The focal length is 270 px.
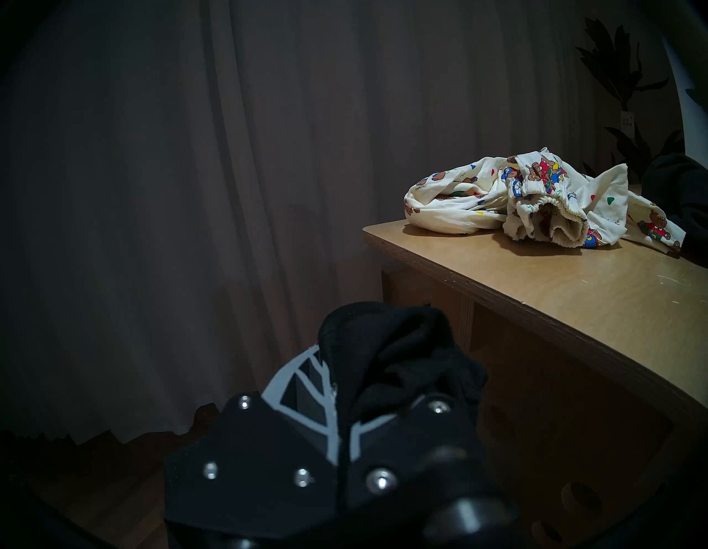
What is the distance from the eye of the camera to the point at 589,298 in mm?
160

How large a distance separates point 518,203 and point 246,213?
74.1 centimetres

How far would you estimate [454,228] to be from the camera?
313 millimetres

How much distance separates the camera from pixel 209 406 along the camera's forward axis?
1018mm

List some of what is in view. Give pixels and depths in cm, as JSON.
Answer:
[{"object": "cream bear-print garment", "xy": [535, 199], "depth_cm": 22.0}]

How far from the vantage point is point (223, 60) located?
0.649 m

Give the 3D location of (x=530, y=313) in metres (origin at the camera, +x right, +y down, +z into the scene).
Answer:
(0.115, 0.025, 0.161)

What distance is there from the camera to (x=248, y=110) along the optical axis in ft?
2.380

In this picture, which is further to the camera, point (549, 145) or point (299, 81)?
point (549, 145)

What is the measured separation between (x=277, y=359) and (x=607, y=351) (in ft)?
3.361

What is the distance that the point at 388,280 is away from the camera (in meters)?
1.041

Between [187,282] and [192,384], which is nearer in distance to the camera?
[187,282]

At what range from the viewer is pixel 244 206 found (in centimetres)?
79.1

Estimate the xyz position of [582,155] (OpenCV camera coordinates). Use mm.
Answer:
(1267, -634, 1229)

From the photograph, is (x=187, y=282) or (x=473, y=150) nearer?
(x=187, y=282)

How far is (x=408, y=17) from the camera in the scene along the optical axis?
0.795m

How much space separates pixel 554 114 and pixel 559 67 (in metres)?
0.257

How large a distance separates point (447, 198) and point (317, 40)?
30.89 inches
